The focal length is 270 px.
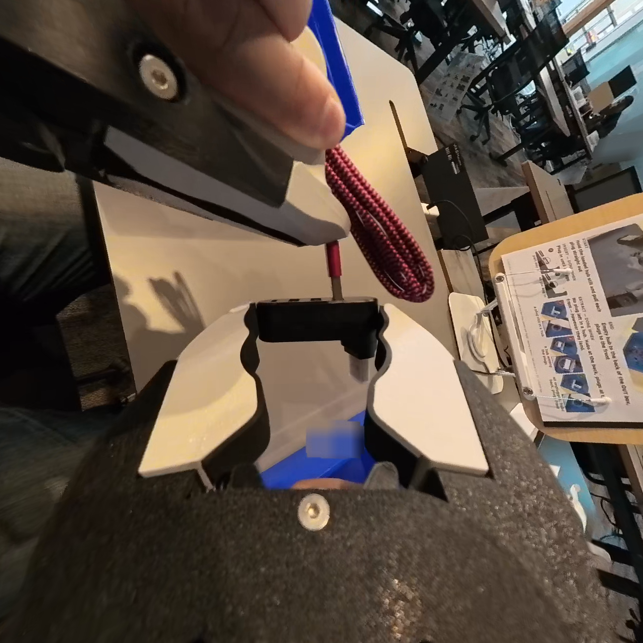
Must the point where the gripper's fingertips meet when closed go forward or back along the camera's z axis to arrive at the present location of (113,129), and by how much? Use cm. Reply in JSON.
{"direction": "back", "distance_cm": 9.0}

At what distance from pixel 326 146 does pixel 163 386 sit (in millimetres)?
93

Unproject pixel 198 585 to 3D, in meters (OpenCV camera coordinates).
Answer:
(-0.019, 0.041, 0.041)

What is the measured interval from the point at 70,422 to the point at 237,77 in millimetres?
452

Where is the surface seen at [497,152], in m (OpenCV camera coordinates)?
(2.515, -2.405, 3.847)

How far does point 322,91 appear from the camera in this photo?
3.10 inches

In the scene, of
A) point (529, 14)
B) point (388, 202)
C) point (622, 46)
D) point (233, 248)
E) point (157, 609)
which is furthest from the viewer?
point (622, 46)

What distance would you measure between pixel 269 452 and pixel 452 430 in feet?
0.86

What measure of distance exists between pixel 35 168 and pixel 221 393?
18.14 inches

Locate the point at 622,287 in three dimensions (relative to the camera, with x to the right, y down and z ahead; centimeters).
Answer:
(43.0, -4.9, 38.5)

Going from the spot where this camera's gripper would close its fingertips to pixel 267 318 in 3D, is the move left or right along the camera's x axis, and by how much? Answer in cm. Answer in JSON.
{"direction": "left", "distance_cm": 2.4}

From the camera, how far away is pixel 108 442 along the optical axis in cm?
6.5

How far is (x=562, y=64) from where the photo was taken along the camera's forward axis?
170.26 inches

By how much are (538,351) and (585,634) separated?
1.646 ft

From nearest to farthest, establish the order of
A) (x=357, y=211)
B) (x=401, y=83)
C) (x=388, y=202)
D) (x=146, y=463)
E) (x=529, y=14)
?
1. (x=146, y=463)
2. (x=357, y=211)
3. (x=388, y=202)
4. (x=401, y=83)
5. (x=529, y=14)

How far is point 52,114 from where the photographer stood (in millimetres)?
54

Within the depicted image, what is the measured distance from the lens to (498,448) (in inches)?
2.53

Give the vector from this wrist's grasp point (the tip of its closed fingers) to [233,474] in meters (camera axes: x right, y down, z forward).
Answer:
(-0.017, 0.042, -0.085)

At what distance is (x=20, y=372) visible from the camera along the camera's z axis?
383 millimetres

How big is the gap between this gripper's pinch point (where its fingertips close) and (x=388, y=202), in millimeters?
470

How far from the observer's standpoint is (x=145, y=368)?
0.24 meters

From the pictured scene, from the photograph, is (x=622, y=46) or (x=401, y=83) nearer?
(x=401, y=83)

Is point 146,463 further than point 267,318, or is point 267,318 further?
point 267,318

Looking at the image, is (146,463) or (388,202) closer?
(146,463)

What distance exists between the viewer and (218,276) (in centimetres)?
30.1

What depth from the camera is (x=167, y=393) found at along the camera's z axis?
78 millimetres

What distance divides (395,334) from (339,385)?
272mm
